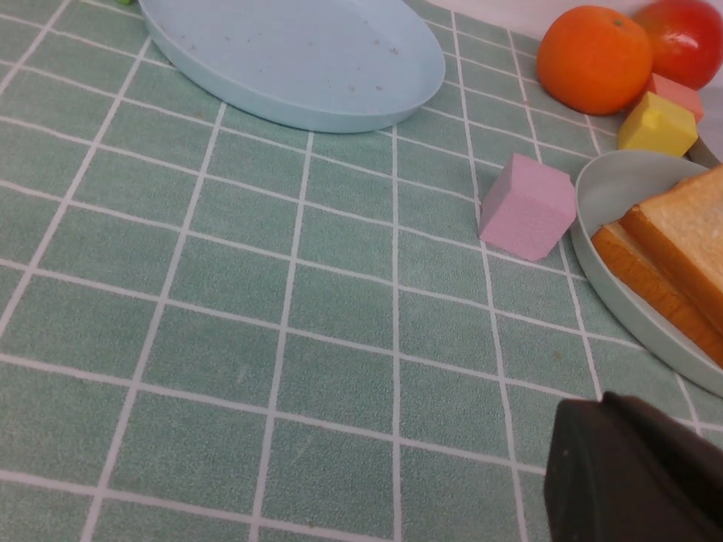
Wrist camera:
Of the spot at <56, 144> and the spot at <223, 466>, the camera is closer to the spot at <223, 466>.
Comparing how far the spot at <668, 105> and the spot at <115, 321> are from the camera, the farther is the spot at <668, 105>.
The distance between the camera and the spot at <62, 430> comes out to 205 millimetres.
